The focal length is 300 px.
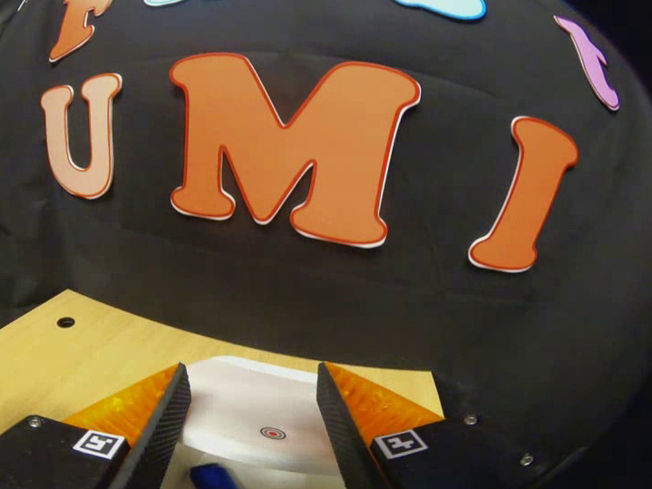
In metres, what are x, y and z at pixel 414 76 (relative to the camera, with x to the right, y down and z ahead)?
(0.137, -0.247, 0.314)

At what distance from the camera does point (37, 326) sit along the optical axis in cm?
43.9

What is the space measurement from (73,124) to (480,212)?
0.75 metres

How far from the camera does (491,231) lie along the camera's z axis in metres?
0.42

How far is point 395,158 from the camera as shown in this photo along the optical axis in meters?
0.37

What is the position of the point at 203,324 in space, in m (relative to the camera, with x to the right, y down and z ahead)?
(-0.262, 0.203, 0.574)

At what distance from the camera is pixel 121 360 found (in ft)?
1.53

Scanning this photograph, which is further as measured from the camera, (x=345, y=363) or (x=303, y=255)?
(x=345, y=363)

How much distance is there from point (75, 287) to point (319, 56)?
841 millimetres

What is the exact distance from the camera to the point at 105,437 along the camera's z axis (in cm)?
5.1

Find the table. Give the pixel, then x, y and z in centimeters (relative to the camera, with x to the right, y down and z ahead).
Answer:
(32, 364), at (-62.9, 32.4, 33.4)

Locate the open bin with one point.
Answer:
[258,418]

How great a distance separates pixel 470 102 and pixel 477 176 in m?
0.12

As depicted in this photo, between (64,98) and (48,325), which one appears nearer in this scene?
(64,98)

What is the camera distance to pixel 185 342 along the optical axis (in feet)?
1.89

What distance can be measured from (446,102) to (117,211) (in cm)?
59.9

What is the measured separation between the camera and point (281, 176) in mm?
387

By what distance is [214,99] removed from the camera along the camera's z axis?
33.7cm
